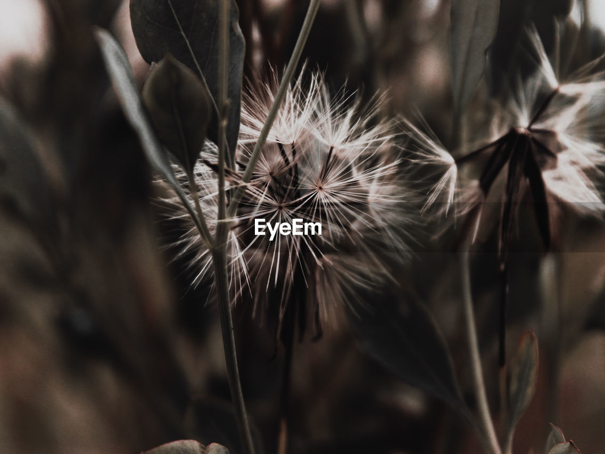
### Would a ruler show the dandelion seed @ (311, 189) as wider than 7 cm?
nope

### Range to the dandelion seed @ (311, 189)?
Estimated at 7.2 cm.

